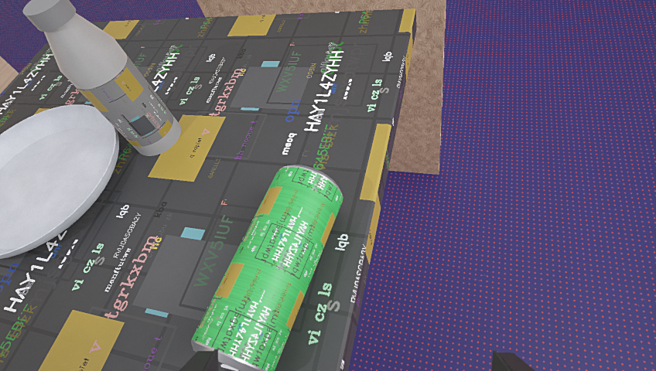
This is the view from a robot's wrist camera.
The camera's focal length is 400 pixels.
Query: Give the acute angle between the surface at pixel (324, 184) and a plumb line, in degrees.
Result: 45°
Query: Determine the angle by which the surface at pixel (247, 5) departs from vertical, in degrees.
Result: 0°
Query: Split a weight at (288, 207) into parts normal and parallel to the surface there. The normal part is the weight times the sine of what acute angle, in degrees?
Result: 79°
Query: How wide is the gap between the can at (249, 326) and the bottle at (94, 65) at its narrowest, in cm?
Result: 15 centimetres
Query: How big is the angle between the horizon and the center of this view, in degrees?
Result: 54°
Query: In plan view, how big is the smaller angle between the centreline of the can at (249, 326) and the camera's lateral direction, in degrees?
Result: 69°
